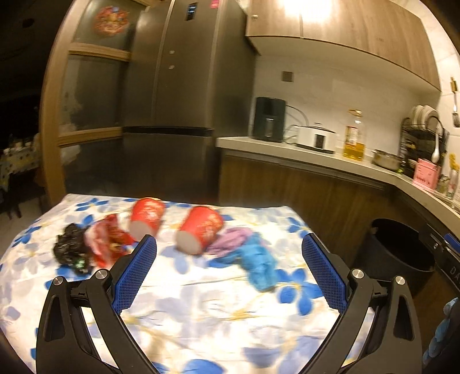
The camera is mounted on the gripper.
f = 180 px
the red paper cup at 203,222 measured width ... 62 mm
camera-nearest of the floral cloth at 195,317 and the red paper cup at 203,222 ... The floral cloth
